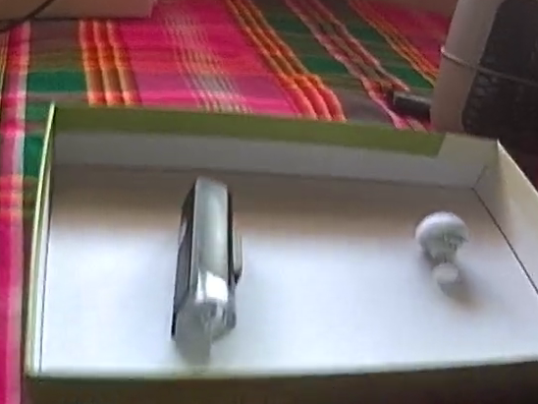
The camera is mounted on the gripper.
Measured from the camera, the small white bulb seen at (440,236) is 26 cm away.
